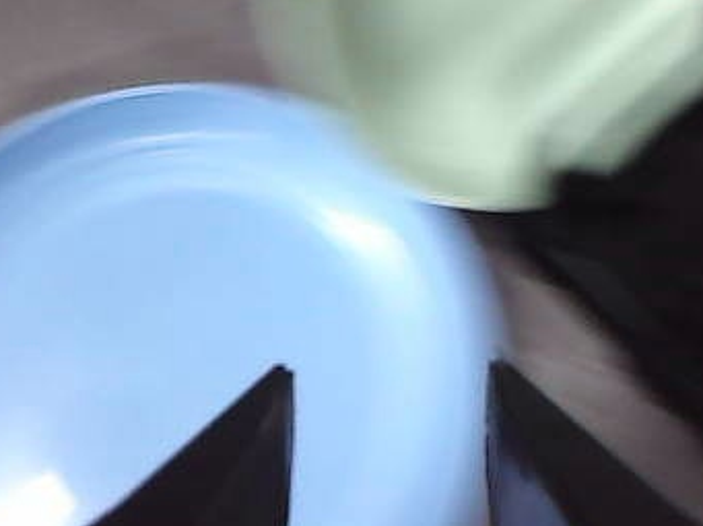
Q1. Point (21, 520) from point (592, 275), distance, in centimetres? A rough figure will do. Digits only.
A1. 19

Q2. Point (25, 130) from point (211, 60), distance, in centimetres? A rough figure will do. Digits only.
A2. 7

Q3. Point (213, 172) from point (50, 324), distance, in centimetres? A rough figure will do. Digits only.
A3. 7

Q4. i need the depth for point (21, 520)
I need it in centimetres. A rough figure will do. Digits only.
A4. 29

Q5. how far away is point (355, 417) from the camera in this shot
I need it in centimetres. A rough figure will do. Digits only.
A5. 30

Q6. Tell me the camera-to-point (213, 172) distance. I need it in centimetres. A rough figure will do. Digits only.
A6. 31

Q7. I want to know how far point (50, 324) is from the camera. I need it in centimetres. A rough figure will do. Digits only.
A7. 30

